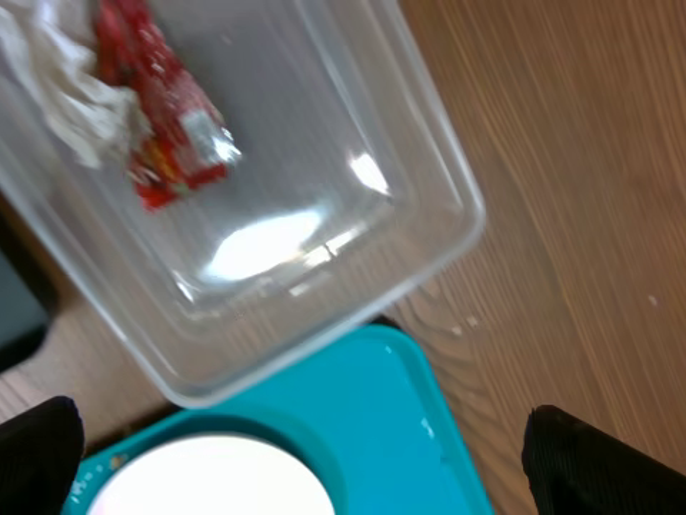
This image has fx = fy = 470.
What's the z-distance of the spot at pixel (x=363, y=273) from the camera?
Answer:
342 mm
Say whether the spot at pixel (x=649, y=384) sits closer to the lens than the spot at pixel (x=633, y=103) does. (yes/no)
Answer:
No
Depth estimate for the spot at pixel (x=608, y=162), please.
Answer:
372 mm
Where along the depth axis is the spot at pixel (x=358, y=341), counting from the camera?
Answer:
351 mm
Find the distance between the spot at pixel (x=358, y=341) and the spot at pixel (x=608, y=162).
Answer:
236 mm
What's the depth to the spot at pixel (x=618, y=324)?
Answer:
407 mm
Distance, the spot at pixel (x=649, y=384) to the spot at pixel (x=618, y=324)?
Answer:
72 mm
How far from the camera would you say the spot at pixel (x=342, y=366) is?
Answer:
353 mm
